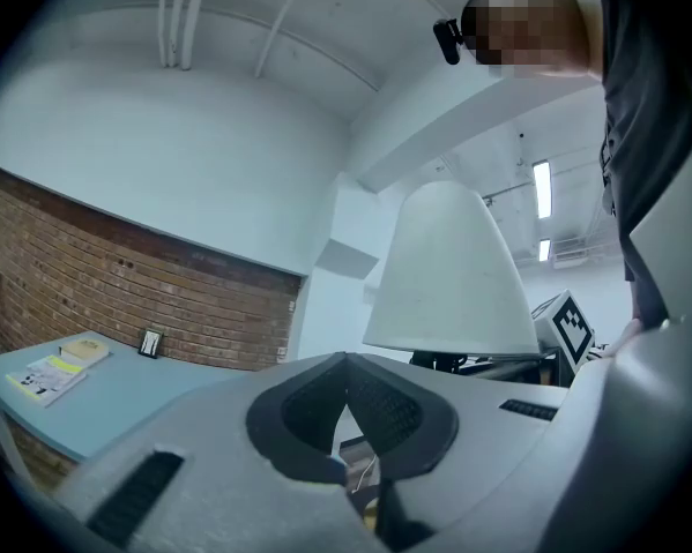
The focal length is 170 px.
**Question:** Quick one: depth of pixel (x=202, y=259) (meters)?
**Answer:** 0.881

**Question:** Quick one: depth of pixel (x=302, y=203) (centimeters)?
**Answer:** 117.1

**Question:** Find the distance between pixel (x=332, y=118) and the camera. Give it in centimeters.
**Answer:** 144.9

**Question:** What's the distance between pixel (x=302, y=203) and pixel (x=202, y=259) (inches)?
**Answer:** 29.8

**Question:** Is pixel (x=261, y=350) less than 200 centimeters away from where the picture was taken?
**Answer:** Yep.

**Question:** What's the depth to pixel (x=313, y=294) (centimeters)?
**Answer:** 108.1

